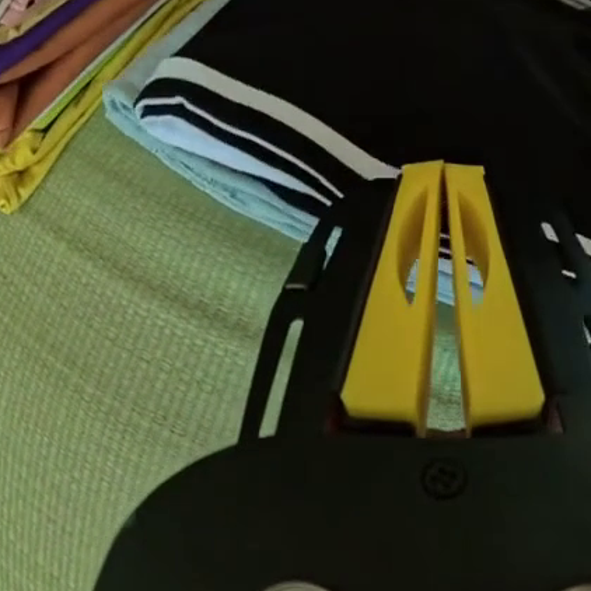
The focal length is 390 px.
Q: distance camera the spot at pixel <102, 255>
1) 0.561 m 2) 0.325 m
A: 2)
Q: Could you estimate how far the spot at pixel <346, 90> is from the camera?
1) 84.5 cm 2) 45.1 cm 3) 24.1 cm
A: 3)
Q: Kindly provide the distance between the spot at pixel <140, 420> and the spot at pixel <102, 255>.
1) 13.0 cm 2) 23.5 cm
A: 1)
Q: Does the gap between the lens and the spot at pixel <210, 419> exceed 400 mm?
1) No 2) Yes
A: 1)
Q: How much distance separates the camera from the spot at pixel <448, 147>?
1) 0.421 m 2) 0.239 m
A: 2)
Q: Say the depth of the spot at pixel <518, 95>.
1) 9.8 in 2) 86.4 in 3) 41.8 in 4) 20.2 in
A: 1)
